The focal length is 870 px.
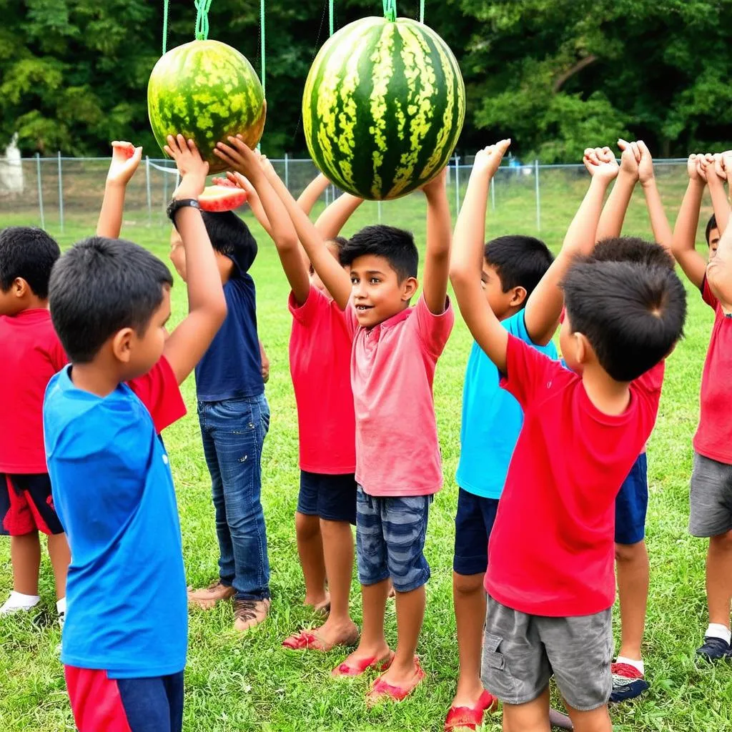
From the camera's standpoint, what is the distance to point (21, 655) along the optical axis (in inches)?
164

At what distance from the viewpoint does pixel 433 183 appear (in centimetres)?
291

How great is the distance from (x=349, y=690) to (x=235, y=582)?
1.02 m

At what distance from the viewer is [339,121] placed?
2441mm

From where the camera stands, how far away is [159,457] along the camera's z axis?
2.55 m

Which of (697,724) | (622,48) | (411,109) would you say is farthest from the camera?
(622,48)

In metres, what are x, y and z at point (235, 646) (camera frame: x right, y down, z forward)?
(-0.62, 1.34, 4.17)

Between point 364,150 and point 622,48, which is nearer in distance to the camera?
point 364,150

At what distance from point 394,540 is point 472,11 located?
3319 cm

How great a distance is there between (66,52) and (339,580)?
117ft

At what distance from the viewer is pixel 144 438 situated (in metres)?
2.50

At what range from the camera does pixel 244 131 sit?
286 cm

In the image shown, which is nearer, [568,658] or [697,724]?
[568,658]

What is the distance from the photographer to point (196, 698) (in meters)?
3.71

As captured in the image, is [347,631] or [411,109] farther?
[347,631]

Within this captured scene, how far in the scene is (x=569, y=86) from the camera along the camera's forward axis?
35250 mm

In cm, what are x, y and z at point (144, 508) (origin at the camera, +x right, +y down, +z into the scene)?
(-63, 41, 248)

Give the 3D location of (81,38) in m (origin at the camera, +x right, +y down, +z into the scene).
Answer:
(-11.16, -12.84, 34.09)

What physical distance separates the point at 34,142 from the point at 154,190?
11.2m

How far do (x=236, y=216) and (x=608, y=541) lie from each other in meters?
2.64

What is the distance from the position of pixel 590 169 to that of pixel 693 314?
9.98 meters

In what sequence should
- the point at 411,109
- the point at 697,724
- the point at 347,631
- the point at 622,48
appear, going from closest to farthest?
the point at 411,109, the point at 697,724, the point at 347,631, the point at 622,48

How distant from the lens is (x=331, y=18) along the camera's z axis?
100 inches
